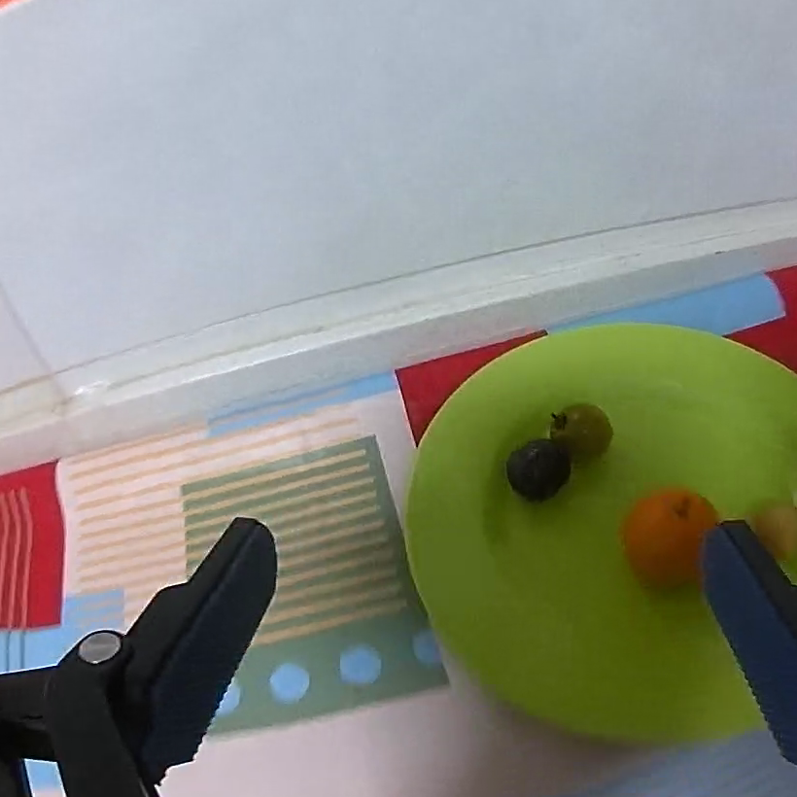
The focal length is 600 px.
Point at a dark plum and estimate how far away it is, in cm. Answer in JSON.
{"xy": [537, 468], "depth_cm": 24.8}
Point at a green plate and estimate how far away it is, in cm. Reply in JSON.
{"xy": [691, 386], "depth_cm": 29.5}
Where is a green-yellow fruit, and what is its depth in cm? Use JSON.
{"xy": [586, 430], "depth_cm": 26.0}
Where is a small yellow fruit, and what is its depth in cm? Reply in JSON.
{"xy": [783, 527], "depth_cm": 22.0}
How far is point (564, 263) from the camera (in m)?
0.318
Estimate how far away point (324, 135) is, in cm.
23.4
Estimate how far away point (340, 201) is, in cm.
25.8
